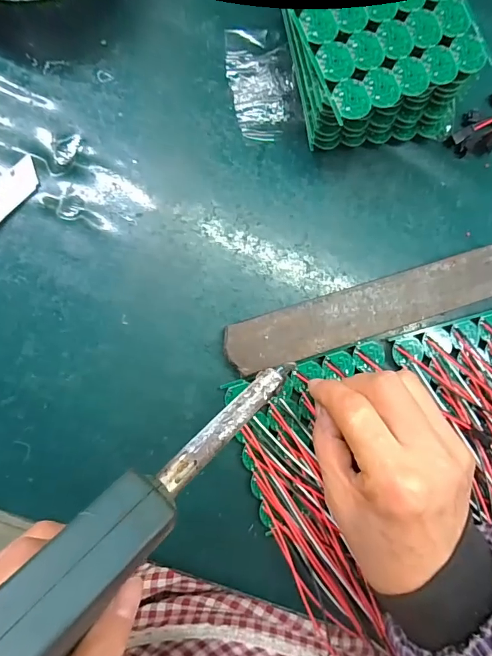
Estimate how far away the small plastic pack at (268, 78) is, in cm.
27.9
